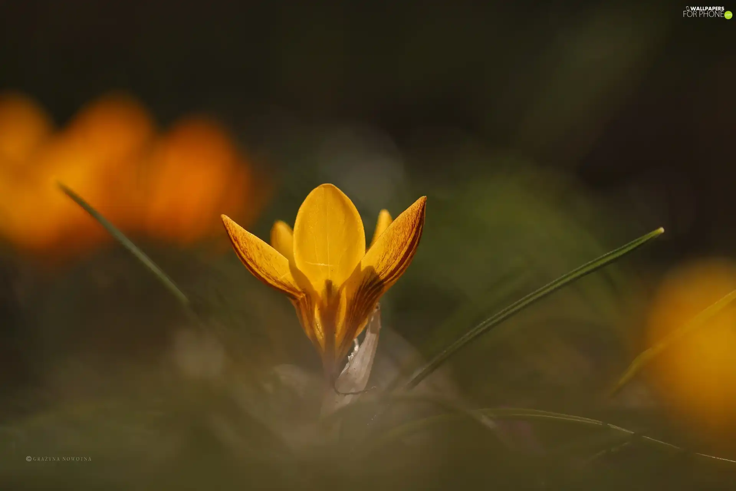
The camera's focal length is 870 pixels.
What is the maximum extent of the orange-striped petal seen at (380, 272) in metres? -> 0.032 meters
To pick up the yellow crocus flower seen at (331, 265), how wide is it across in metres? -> 0.034 meters
